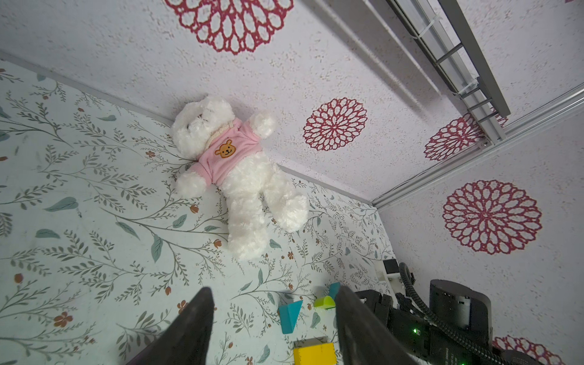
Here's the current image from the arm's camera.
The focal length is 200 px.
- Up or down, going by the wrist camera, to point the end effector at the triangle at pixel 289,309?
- down
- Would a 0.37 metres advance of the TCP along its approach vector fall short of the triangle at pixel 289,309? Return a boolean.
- false
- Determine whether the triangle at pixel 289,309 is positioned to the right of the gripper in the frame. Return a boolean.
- true
